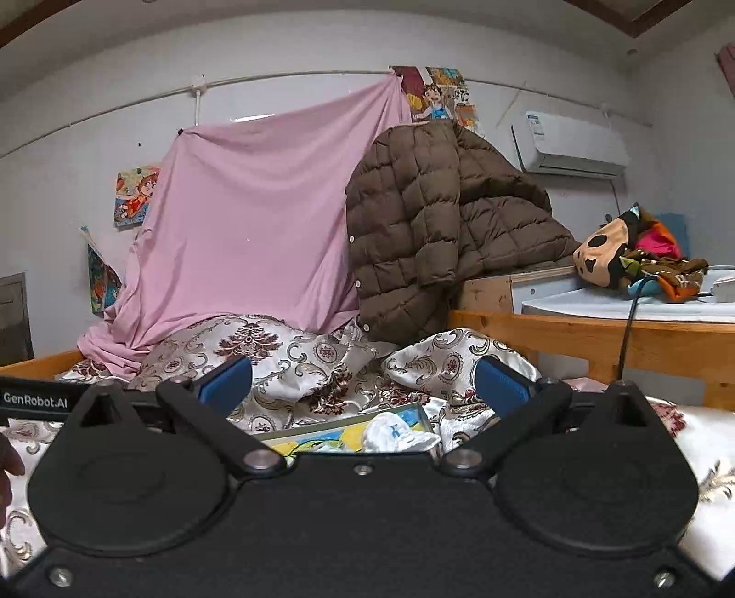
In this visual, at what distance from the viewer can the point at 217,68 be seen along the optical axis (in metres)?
1.349

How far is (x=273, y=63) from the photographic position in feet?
4.600

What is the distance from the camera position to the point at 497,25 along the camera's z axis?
1704 millimetres

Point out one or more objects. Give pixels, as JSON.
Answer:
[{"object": "tray", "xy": [330, 432]}, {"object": "white sock", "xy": [395, 434]}]

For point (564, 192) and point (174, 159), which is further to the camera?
point (564, 192)

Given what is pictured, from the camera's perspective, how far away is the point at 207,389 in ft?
0.300

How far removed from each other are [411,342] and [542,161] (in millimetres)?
1225

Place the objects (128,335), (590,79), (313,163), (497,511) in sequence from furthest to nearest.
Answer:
1. (590,79)
2. (313,163)
3. (128,335)
4. (497,511)

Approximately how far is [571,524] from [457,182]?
0.900 m

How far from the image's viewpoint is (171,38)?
1.312m

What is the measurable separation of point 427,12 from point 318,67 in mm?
884

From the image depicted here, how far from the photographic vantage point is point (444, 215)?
80.0 cm

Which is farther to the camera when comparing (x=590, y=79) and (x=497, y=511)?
(x=590, y=79)

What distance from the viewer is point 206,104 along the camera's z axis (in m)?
1.329

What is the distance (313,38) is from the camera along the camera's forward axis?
145.5 centimetres

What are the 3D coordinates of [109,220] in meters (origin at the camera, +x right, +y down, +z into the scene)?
(-1.155, -0.270, 1.171)

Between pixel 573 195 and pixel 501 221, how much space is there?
46.96 inches

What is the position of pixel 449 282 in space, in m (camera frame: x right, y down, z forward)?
(0.181, 0.003, 0.752)
